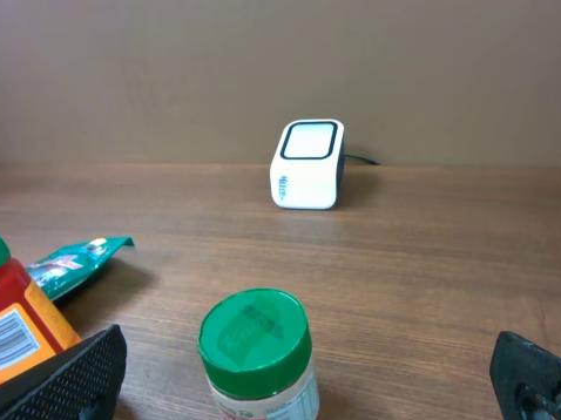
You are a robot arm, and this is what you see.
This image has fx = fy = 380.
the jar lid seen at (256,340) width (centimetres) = 6.0
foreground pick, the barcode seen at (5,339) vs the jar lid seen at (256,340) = jar lid
